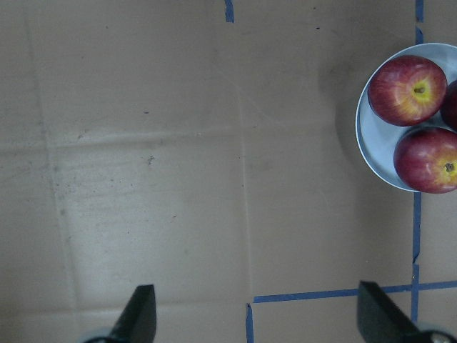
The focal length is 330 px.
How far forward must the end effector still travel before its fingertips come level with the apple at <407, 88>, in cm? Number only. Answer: 21.1
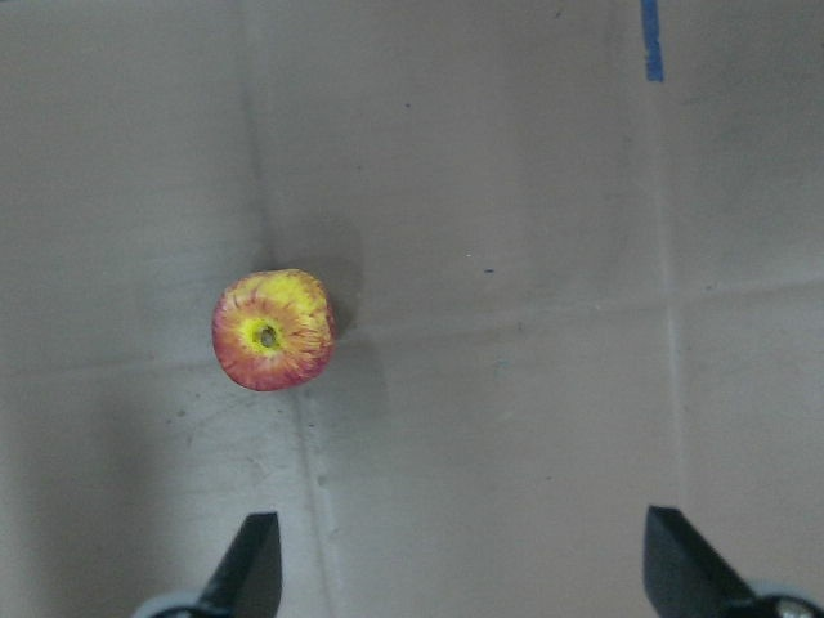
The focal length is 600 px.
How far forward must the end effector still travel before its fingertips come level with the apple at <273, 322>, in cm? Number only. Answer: 16.2
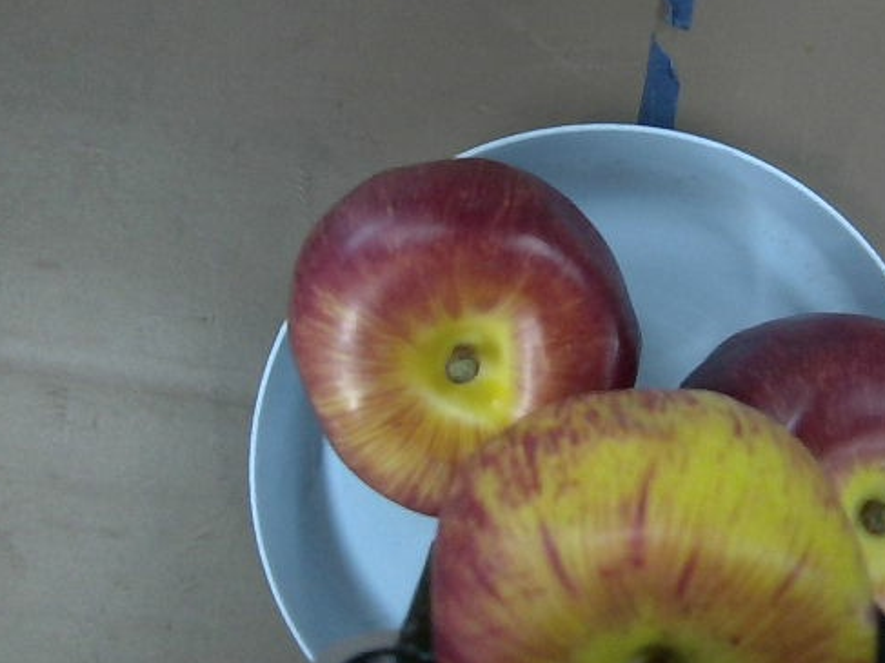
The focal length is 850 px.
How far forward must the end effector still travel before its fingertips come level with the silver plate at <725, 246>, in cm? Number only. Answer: 7.7
